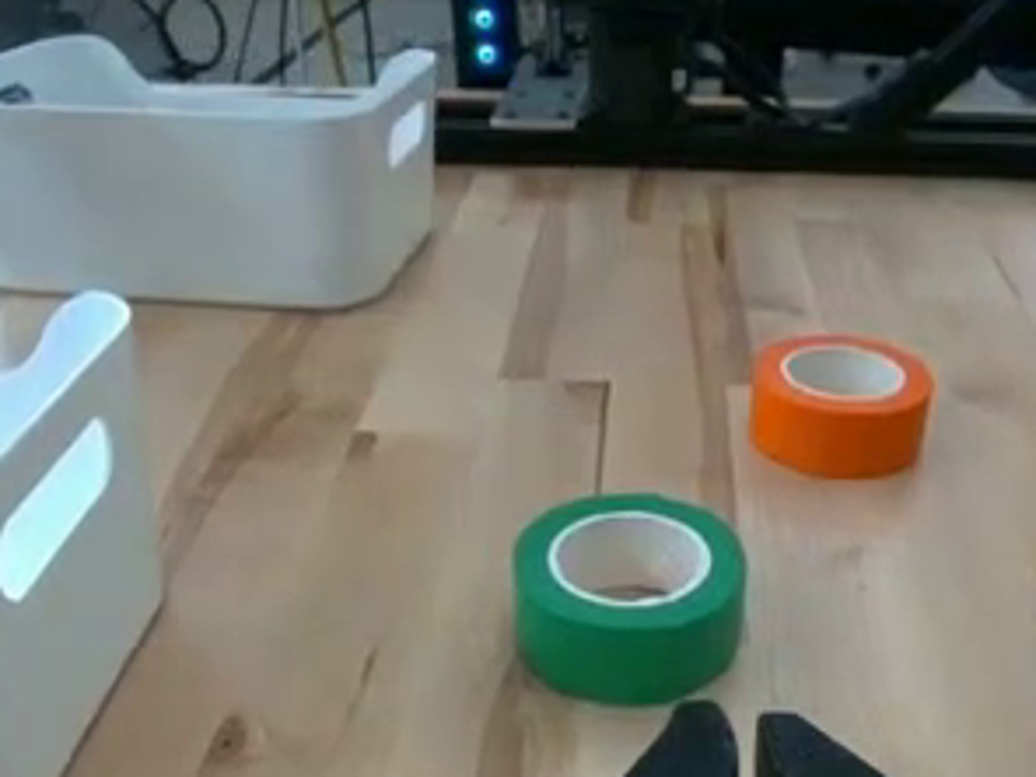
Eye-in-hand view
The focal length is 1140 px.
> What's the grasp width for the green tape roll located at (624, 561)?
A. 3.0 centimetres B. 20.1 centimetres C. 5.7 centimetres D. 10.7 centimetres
C.
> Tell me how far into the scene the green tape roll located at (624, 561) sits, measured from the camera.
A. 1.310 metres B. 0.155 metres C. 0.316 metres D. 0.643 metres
C.
